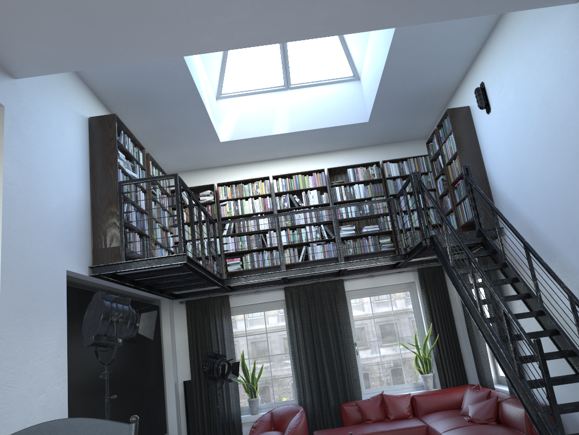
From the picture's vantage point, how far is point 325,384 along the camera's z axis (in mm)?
7363

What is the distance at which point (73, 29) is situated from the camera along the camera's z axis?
3479mm

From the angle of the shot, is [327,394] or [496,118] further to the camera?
[327,394]

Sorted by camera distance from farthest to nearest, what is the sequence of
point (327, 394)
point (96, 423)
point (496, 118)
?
point (327, 394)
point (496, 118)
point (96, 423)

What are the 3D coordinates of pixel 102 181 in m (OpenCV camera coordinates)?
(-1.93, -0.16, 5.18)

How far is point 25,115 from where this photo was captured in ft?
13.3

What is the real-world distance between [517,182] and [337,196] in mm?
3098

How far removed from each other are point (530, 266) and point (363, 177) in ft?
11.9

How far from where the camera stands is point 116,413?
211 inches

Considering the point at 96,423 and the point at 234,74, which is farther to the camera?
the point at 234,74

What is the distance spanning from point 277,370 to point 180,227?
12.2 feet

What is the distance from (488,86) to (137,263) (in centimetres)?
434

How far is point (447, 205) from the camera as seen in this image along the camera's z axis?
709cm

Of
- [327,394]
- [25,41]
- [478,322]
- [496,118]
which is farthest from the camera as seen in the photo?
[327,394]

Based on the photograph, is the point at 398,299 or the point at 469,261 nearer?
the point at 469,261

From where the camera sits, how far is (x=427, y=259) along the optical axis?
25.7 ft

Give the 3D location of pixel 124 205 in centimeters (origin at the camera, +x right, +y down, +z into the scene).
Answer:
(-176, 9, 534)

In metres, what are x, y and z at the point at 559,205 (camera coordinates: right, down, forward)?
(2.50, 0.07, 4.64)

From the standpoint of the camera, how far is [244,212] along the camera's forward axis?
7960 millimetres

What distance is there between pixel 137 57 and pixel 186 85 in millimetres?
1883

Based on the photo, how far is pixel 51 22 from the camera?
3.38m

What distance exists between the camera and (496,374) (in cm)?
712

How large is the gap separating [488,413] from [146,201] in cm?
475
